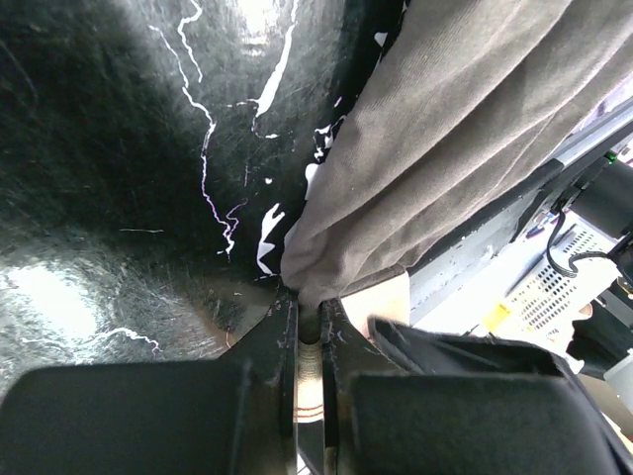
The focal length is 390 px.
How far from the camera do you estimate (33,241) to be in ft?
0.242

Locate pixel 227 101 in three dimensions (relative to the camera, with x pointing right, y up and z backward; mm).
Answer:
(-19, 29, -80)

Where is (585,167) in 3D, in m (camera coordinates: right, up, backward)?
(0.253, 0.070, -0.362)

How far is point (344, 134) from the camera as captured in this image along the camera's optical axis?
0.108 metres

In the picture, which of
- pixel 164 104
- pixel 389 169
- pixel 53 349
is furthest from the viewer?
pixel 389 169

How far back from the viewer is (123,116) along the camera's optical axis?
6.9 cm

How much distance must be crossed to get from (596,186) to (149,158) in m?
0.420

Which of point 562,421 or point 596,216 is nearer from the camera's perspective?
point 562,421

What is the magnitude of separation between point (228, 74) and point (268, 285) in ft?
0.280

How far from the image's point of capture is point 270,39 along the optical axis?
77 millimetres

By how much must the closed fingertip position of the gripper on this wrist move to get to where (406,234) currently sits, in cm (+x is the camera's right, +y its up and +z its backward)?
(3.9, 2.2, -1.1)

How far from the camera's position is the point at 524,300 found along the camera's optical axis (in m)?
0.662

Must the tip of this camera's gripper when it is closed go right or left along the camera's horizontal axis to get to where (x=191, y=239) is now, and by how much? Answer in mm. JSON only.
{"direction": "left", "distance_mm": 32}

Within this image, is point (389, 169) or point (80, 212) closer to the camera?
point (80, 212)

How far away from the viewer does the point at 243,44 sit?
0.074 meters

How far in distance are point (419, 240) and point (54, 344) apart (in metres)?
0.134

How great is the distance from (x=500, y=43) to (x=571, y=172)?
0.301 m

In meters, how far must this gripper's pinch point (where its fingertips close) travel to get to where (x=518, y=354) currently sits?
0.091

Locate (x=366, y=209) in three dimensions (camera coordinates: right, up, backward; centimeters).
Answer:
(1.7, 1.1, -13.3)

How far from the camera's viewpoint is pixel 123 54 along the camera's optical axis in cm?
6.2

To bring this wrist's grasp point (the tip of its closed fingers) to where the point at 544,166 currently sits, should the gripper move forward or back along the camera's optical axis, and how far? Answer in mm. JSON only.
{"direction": "forward", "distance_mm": 164}

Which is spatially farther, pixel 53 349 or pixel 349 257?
pixel 349 257

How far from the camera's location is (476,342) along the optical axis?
0.534 feet

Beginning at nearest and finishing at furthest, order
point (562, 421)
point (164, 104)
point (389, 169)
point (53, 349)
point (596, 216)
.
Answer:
point (562, 421) → point (164, 104) → point (53, 349) → point (389, 169) → point (596, 216)

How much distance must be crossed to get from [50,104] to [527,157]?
0.186m

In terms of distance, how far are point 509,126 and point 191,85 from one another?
0.108 meters

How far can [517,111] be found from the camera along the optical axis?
0.131 m
